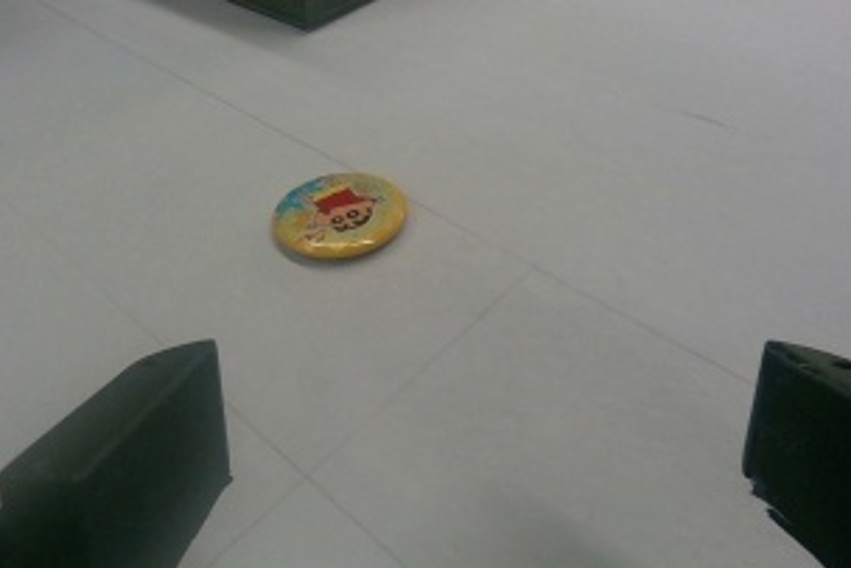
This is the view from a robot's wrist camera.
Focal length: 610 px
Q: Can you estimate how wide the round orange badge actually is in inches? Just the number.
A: 1.7
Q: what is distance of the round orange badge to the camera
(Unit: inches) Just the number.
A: 7.7
